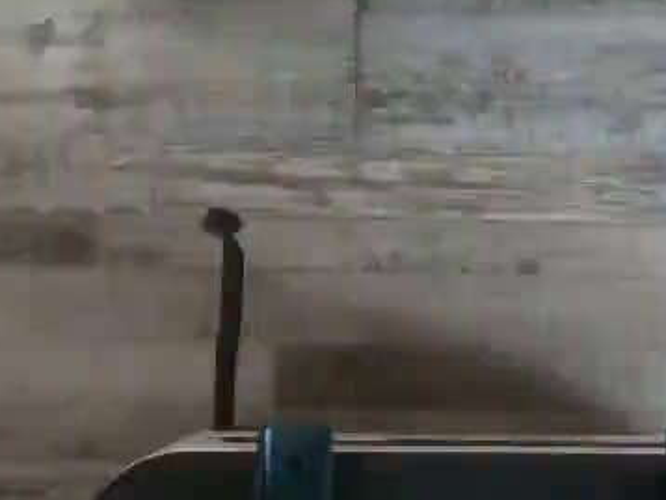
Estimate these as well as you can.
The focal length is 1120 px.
Find the depth of the floor at (367, 188). Measure in m. Use a full sentence.
The range from the camera to the floor at (367, 188) is 0.991 m.

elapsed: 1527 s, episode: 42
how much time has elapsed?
1527 s

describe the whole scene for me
Most of the frame is a greyish-brown, streaky surface that looks like worn wood planks, in dim light. At the bottom is a dark object with a pale rim and a blue band over it, and a thin dark upright piece with a small knob at its tip sticks up beside the band. A soft shadow falls on the surface just above the dark object.

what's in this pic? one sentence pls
A blurry view of a weathered, wood-look surface with a thin dark stick-like piece topped by a small knob, and a dark rounded object with a blue band along the bottom edge.

